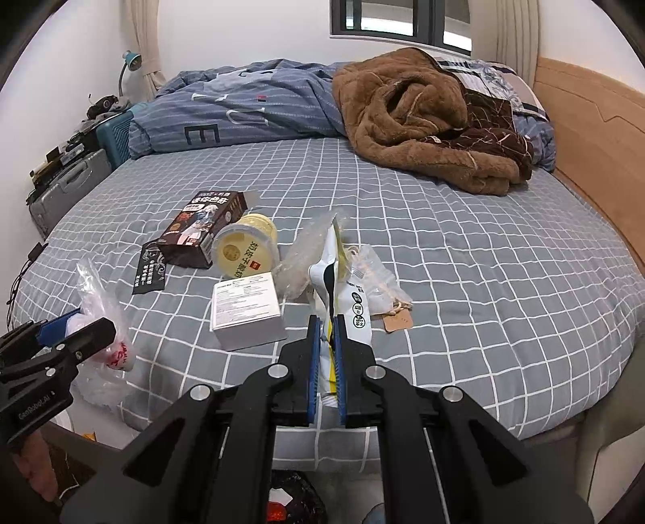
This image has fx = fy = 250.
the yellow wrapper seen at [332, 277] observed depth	127 mm
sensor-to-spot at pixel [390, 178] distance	570 mm
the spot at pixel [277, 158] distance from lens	681 mm
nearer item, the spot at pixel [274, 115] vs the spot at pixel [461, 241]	the spot at pixel [461, 241]
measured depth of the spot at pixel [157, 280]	320 mm
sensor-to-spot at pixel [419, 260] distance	356 mm
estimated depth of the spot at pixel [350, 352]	85 mm
